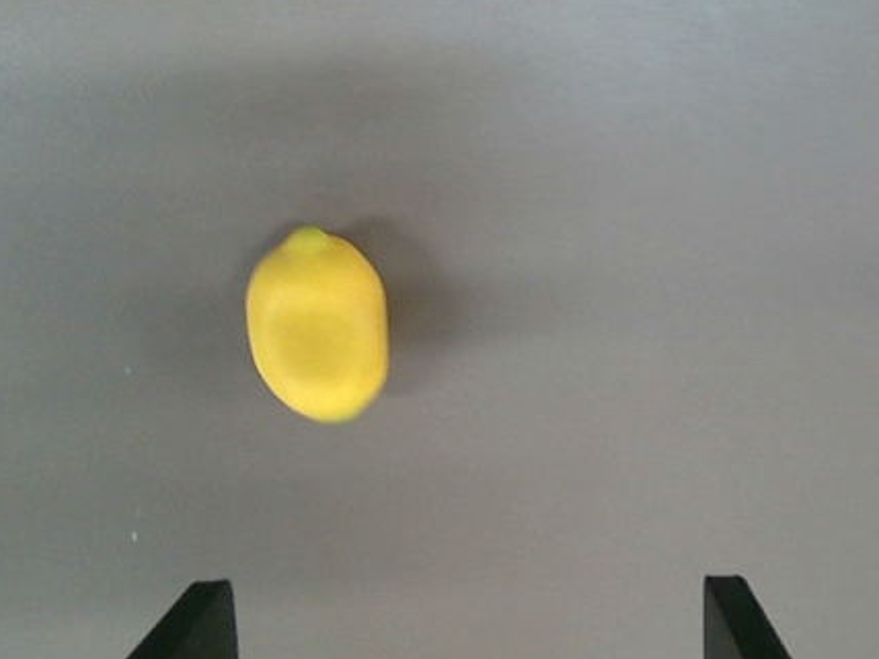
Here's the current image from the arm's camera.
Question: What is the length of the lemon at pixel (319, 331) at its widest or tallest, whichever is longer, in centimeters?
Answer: 8.7 cm

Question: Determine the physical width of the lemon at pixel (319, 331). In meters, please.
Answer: 0.060 m

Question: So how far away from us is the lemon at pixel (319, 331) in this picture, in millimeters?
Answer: 345 mm

